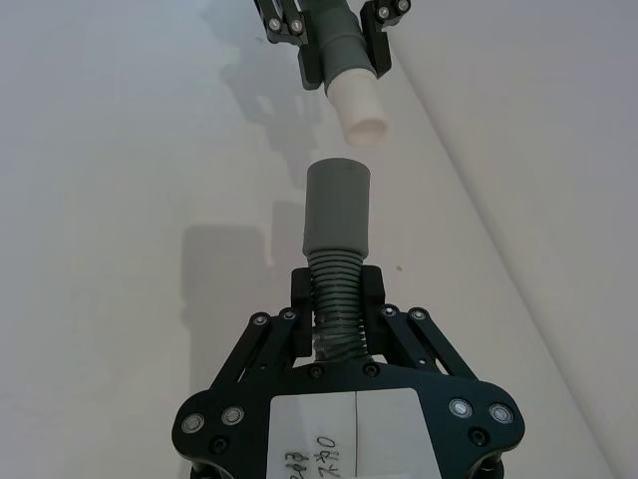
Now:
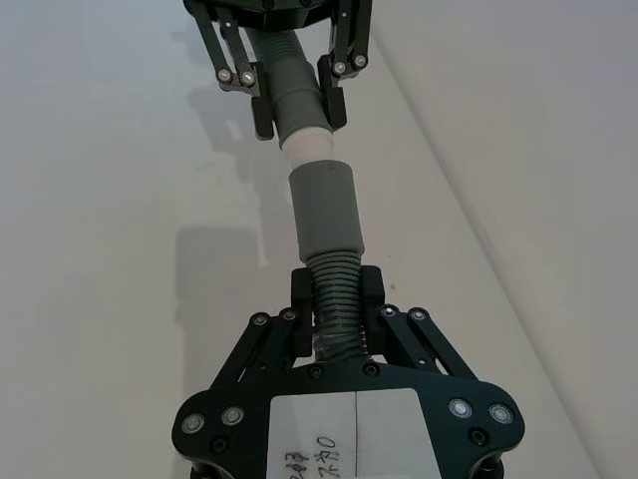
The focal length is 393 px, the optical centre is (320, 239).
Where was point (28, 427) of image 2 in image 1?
[60, 395]
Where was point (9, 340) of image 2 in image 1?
[41, 314]
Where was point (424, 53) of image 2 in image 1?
[432, 48]
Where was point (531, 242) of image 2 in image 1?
[539, 234]
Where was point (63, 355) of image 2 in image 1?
[91, 330]
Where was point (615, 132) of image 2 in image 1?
[622, 123]
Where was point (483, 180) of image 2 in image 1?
[491, 172]
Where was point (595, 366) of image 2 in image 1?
[602, 355]
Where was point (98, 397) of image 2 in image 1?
[123, 370]
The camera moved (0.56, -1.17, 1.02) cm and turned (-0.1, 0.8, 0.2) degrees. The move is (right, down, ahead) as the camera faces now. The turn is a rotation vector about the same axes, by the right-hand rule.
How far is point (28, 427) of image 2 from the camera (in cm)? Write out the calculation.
In image 1: (60, 395)
Lens distortion: small
With the camera's turn undone = (60, 395) rotated by (0.1, -0.8, -0.2) degrees = (53, 397)
Shift in y = 397 - 427 = -30 px
Pixels from centre = 397 - 239 = 158 px
Depth = (focal length × move down - pixels from centre × move ahead) / shift = (393 × (-1.17) - 158 × 1.02) / (-30) = (-459.81 - 161.16) / (-30) = -620.97 / (-30) = 20.7 cm
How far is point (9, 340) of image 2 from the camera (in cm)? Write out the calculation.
In image 1: (41, 314)
Lens distortion: small
With the camera's turn undone = (41, 314) rotated by (0.1, -0.8, -0.2) degrees = (33, 315)
Shift in y = 315 - 340 = -25 px
Pixels from centre = 315 - 239 = 76 px
Depth = (focal length × move down - pixels from centre × move ahead) / shift = (393 × (-1.17) - 76 × 1.02) / (-25) = (-459.81 - 77.52) / (-25) = -537.33 / (-25) = 21.5 cm
